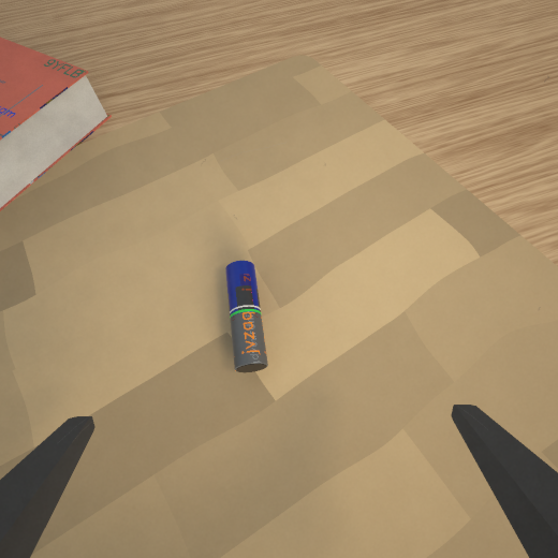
**Question:** How far is the spot at (111, 508) from where the picture was taken?
(A) 8.0 cm (B) 41.2 cm (C) 23.8 cm (D) 13.8 cm
**Answer:** D

**Question:** How far is the battery at (246, 318) from where the picture was taken?
(A) 8.1 cm (B) 15.6 cm
**Answer:** B

**Question:** How far is the spot at (510, 349) from where the picture was taken?
(A) 8.7 cm (B) 16.0 cm
**Answer:** B

**Question:** How far is the spot at (190, 318) from where the picture was taken?
(A) 30.0 cm (B) 9.9 cm (C) 17.3 cm (D) 5.7 cm
**Answer:** C

**Question:** How far is the spot at (226, 540) from where the picture was taken?
(A) 13.2 cm (B) 19.4 cm
**Answer:** A

**Question:** How far is the spot at (69, 325) from where the picture was taken?
(A) 49.0 cm (B) 17.3 cm (C) 29.1 cm
**Answer:** B

**Question:** How far into the scene is the spot at (250, 239), counting from the camera?
(A) 19.2 cm (B) 28.5 cm (C) 42.4 cm
**Answer:** A

